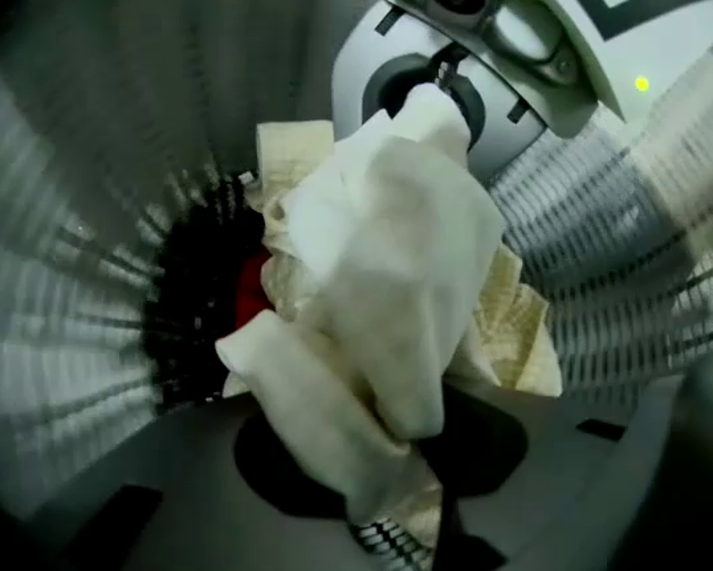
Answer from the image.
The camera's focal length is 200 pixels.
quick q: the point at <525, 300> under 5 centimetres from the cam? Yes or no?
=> no
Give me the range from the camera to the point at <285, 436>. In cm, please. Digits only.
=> 5.8
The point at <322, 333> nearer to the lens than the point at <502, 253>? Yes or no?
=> yes
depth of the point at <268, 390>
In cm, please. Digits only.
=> 6.0
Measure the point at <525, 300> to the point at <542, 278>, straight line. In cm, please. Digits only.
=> 7.8
